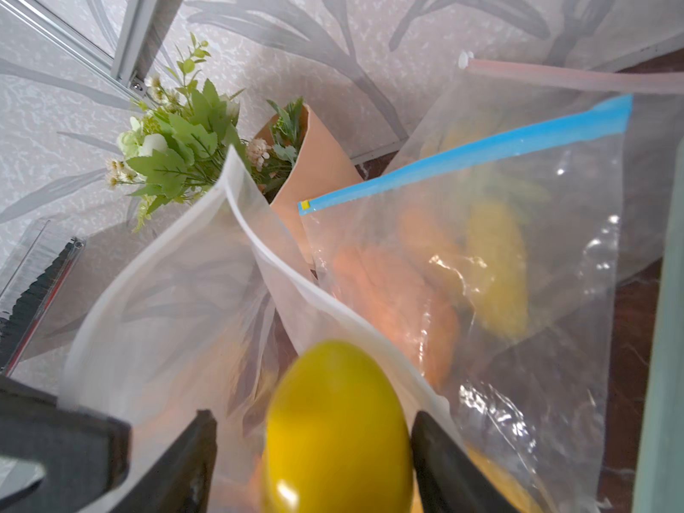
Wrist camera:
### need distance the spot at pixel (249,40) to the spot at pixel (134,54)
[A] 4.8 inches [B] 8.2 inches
[B]

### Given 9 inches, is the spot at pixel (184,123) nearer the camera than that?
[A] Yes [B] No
[B]

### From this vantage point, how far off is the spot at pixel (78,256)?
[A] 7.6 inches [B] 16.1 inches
[B]

